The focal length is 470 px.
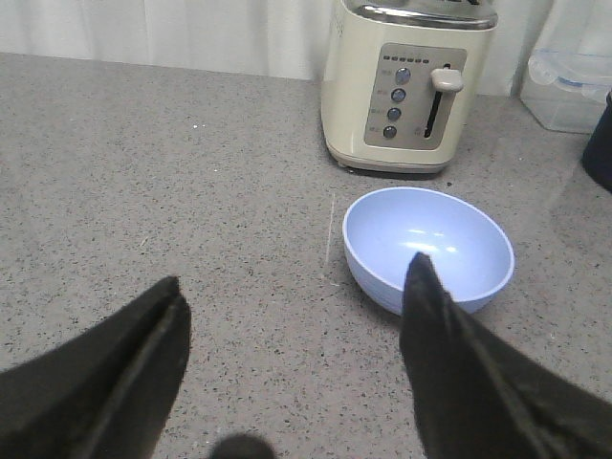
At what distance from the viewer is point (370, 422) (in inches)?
11.99

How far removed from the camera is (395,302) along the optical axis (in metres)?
0.336

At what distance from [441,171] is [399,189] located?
0.156 metres

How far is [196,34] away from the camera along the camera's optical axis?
2.292ft

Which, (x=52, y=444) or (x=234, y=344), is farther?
(x=234, y=344)

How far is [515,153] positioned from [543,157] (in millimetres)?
34

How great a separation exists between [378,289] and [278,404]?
0.103 metres

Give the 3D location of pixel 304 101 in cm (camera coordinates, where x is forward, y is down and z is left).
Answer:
(67.4, -15.3, 0.3)

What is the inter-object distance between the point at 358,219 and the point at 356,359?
0.116 m

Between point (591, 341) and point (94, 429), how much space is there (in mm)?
401

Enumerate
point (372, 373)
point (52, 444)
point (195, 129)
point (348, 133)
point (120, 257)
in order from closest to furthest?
1. point (52, 444)
2. point (372, 373)
3. point (120, 257)
4. point (348, 133)
5. point (195, 129)

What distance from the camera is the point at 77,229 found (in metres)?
0.423

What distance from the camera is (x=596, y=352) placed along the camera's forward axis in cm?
36.4

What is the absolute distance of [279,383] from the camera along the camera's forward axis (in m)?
0.320

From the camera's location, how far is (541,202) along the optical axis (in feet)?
1.710

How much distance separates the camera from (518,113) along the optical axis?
0.699m

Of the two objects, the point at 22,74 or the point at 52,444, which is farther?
the point at 22,74

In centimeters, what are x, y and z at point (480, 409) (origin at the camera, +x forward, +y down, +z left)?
(7.8, 3.3, -2.9)

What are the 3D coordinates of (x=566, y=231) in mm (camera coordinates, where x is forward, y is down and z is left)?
(482, 24, -265)

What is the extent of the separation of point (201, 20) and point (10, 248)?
431mm

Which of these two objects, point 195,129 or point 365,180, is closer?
point 365,180

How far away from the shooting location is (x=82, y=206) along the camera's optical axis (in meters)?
0.449

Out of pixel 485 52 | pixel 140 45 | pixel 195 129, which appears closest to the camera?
pixel 485 52
